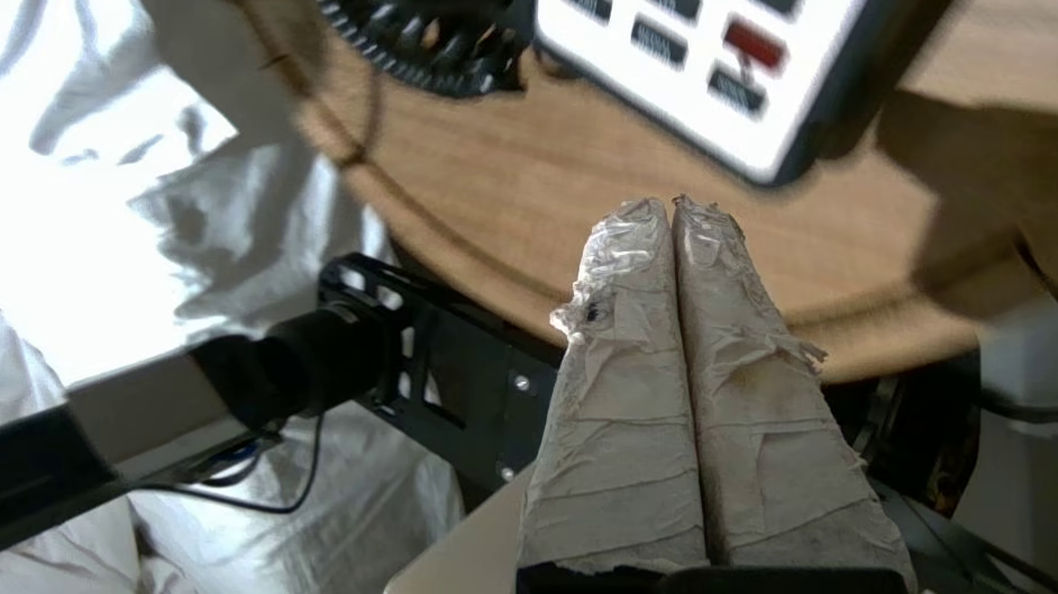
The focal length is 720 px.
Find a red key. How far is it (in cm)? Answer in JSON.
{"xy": [745, 37], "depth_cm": 15.0}
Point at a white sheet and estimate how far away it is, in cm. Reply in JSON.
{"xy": [140, 222], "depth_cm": 64.3}
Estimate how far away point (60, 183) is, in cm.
60.7
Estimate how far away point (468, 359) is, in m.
0.609
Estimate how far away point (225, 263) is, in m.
0.714
